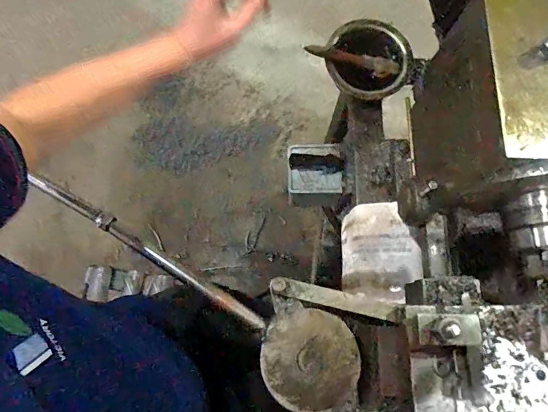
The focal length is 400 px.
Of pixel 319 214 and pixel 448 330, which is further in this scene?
pixel 319 214

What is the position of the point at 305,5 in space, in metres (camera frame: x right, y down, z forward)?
(0.107, -0.673, 1.357)

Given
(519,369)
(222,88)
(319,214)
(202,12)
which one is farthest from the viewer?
(222,88)

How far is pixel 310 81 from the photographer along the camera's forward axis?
147.4 centimetres

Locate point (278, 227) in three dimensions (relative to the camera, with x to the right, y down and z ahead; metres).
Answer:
(0.014, 0.072, 1.353)

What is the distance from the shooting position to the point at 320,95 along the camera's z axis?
147.9 centimetres

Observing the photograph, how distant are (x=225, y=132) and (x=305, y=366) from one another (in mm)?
1141

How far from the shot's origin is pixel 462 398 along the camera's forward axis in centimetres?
37.0

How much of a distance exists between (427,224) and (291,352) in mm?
227

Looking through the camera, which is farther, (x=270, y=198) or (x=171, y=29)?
(x=270, y=198)

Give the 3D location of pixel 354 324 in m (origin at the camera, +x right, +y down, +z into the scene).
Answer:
(0.087, 0.127, 0.434)

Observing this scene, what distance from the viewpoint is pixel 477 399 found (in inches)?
14.66

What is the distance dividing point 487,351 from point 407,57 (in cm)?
44.1

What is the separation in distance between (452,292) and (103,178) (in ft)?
3.998

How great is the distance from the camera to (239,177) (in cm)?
145.4

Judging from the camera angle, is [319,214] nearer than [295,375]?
No

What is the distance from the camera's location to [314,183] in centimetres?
69.5

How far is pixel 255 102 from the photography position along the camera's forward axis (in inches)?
57.37

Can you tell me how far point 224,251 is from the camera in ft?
4.448

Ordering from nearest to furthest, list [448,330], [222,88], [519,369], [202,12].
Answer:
[448,330]
[519,369]
[202,12]
[222,88]

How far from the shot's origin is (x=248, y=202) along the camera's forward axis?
1.375 metres

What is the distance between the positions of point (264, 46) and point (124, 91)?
20.15 inches

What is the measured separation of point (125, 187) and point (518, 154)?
4.202 feet
